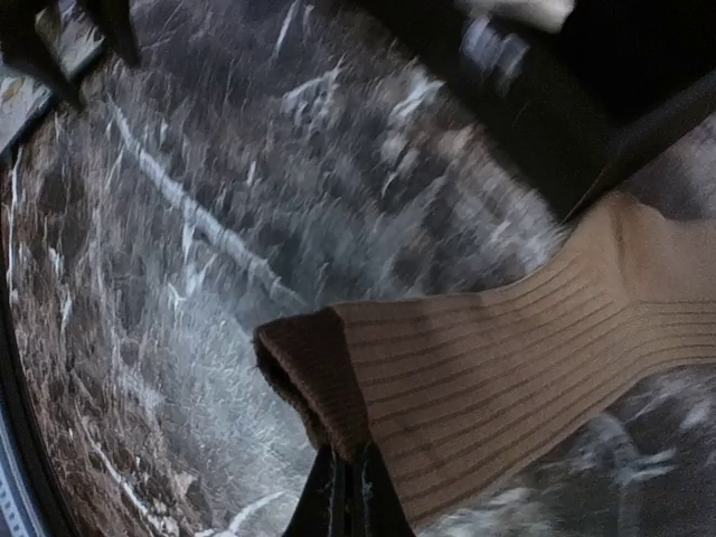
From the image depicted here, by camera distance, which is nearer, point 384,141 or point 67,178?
point 384,141

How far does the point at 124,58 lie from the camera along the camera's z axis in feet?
0.585

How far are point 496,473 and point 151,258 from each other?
0.720 ft

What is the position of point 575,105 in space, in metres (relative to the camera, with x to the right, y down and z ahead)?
(0.078, -0.056, 0.107)

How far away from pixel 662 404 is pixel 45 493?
41.6 cm

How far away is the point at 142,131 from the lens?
0.826 feet

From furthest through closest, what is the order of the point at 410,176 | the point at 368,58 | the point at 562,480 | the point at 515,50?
the point at 368,58, the point at 410,176, the point at 562,480, the point at 515,50

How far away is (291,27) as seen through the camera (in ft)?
0.795

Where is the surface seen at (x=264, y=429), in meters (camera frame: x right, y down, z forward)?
(-0.042, 0.081, 0.179)

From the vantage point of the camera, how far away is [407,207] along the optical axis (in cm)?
19.0

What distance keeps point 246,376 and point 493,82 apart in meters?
0.184

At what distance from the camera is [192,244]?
0.704ft

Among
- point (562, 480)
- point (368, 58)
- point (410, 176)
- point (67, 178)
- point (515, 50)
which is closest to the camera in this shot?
point (515, 50)

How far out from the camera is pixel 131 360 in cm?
20.7

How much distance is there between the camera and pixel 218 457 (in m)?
0.181

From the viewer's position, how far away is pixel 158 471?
187mm

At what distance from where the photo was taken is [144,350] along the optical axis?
0.206 meters

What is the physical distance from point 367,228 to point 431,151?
0.054 m

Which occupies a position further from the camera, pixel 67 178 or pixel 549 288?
pixel 67 178

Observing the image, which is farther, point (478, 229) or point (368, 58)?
point (368, 58)

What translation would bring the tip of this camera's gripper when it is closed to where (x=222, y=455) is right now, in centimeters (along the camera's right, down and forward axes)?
(-6.7, 4.8, 8.7)

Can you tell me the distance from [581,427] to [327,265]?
0.149m

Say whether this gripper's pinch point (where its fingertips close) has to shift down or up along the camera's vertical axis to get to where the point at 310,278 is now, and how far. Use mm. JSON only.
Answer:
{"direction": "up", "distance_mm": 47}

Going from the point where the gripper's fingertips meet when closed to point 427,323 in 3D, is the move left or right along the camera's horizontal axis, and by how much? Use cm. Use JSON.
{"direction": "right", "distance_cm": 3.1}

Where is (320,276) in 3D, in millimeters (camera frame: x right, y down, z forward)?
(-14, 4, 192)

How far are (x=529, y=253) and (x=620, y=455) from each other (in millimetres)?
112

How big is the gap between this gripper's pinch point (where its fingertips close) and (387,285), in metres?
0.101
